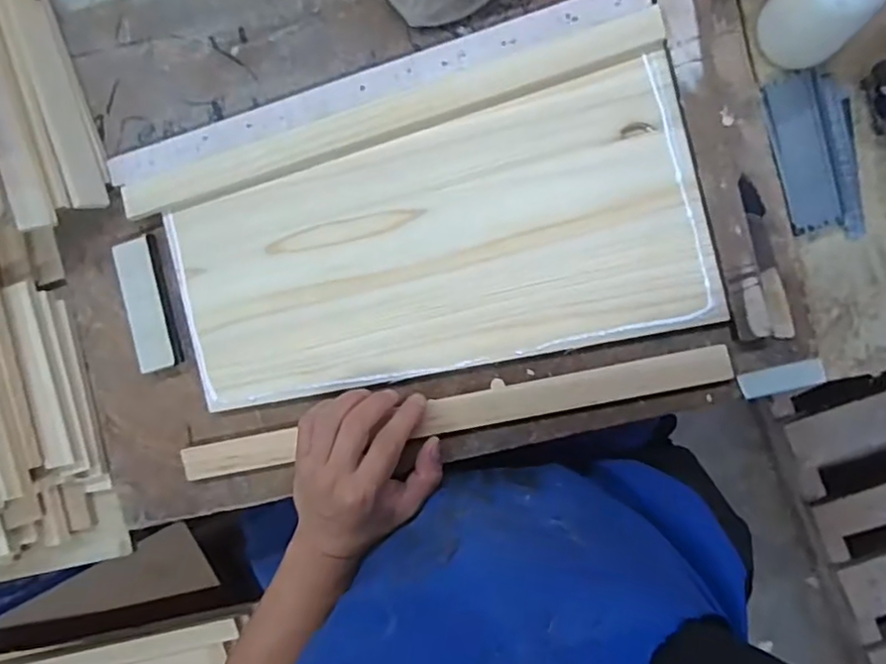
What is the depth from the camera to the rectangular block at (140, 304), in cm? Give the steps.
Edge pixels: (128, 240), (159, 371)
Actual size across the view ≈ 11.3 cm
Size in the image = √((159 − 128)² + (371 − 240)²) = 135 px
Focal length ≈ 600 px
Depth = focal length × actual size ÷ size in the image = 600 × 11.3 ÷ 135 = 50.2 cm
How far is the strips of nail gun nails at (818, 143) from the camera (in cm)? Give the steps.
Edge pixels: (800, 71), (827, 227)
Actual size across the view ≈ 12.3 cm
Size in the image = √((827 − 800)² + (227 − 71)²) = 158 px
Depth = focal length × actual size ÷ size in the image = 600 × 12.3 ÷ 158 = 46.7 cm
